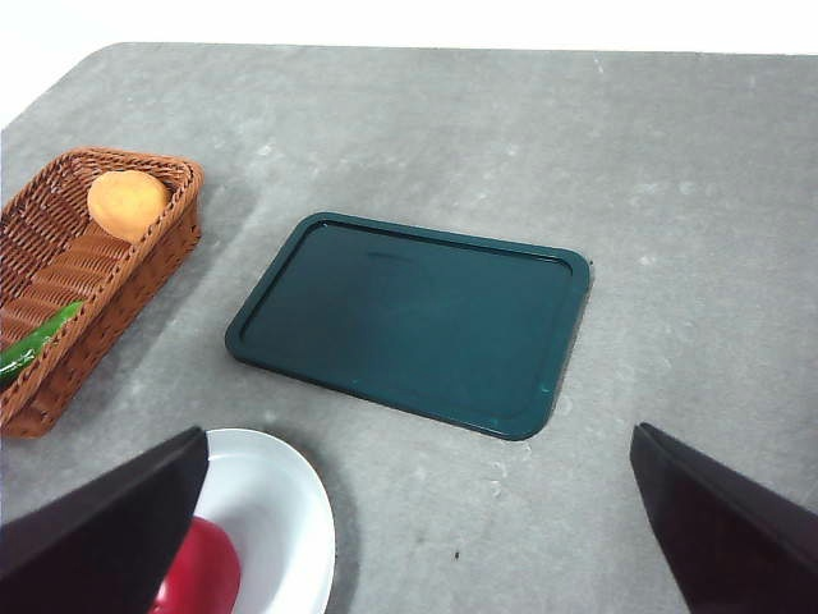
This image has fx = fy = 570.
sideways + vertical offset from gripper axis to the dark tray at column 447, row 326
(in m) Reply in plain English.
It's 0.021 m to the right and 0.099 m down in the gripper's frame.
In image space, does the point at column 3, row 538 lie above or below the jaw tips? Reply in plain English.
In the picture, the point at column 3, row 538 is below the jaw tips.
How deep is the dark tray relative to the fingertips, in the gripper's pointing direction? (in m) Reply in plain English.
0.293 m ahead.
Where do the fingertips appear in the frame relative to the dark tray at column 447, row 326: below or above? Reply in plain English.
In the frame, the fingertips are below the dark tray at column 447, row 326.
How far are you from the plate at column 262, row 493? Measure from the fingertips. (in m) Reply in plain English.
approx 0.295 m
